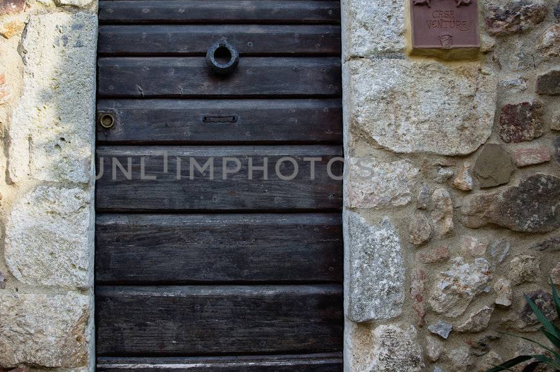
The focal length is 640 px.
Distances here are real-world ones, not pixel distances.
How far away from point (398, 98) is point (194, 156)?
84 cm

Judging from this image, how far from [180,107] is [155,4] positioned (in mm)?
455

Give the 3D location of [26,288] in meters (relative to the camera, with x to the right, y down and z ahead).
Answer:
(-0.95, 0.39, 2.33)

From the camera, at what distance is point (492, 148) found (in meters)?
2.53

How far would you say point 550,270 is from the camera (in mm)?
2533

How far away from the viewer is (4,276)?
233 cm

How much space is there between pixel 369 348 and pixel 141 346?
2.93 ft

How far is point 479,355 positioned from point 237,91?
4.55 feet

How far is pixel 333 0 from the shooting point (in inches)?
106

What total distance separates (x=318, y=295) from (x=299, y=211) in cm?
35

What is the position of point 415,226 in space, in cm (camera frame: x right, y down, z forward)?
(51, 15, 247)

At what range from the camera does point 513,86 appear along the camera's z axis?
2.55m

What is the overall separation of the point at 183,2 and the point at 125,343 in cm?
143

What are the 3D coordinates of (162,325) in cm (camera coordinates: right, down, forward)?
(-47, 56, 254)

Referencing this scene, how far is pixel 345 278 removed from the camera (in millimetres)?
2552

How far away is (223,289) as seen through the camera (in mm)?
2571

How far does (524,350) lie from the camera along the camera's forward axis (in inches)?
99.3

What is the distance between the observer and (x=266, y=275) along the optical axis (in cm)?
259
